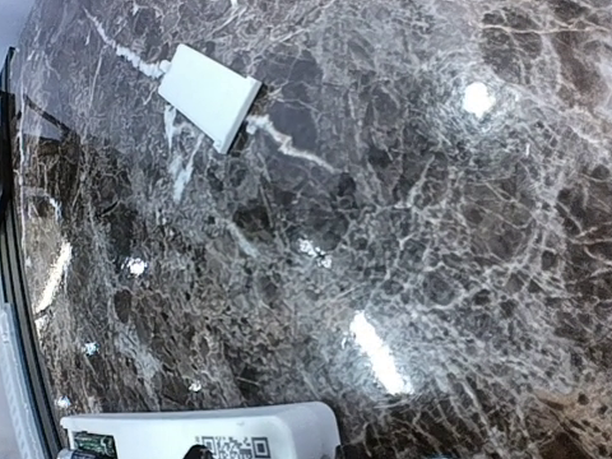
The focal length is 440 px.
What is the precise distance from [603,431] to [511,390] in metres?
0.02

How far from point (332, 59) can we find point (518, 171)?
6.2 centimetres

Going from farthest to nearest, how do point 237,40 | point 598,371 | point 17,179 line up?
point 17,179 > point 237,40 > point 598,371

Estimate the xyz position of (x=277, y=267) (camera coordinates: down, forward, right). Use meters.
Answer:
(0.011, 0.124, -0.008)

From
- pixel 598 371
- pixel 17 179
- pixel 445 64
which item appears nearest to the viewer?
pixel 598 371

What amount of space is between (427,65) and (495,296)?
0.06 m

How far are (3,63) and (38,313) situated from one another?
485 millimetres

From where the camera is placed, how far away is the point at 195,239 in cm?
14.9

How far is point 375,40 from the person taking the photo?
0.11 metres

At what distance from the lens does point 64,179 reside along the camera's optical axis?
0.813 ft

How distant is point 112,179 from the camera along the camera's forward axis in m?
0.20

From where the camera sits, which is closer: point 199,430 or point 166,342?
point 199,430

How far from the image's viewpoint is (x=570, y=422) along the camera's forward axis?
0.07 meters

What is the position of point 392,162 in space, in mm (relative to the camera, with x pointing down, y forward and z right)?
(-16, 103, 21)

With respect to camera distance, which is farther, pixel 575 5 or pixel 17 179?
pixel 17 179

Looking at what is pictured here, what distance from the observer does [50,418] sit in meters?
0.24

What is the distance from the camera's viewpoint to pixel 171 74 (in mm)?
170

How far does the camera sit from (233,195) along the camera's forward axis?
13.8cm

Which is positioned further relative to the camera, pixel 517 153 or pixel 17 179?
pixel 17 179

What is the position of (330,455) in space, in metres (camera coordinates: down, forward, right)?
(0.056, 0.098, 0.007)

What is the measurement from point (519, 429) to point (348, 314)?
0.163 ft

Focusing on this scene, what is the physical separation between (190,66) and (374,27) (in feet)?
0.27

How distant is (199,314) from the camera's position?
144 millimetres
